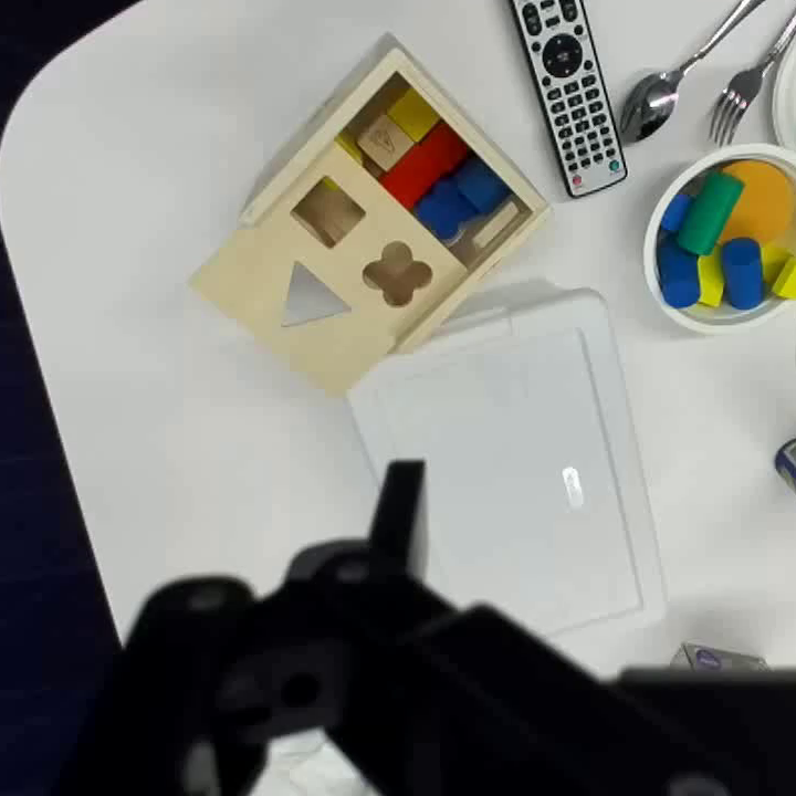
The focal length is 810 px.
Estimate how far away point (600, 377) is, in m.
0.618
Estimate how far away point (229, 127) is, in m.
0.614
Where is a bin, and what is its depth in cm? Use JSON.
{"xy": [529, 475], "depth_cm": 65.2}
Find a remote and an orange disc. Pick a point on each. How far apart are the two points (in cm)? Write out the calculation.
Remote: pixel (571, 98), depth ≈ 61.6 cm
Orange disc: pixel (767, 199), depth ≈ 64.2 cm
Offset in the image plane ≈ 17.3 cm
Depth offset = 64.2 - 61.6 = 2.6 cm
Straight-line distance = √(offset in the image plane² + depth offset²) = √(17.3² + 2.6²) = 17.5 cm
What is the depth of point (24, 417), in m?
1.471
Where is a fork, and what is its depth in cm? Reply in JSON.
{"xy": [747, 83], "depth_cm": 64.3}
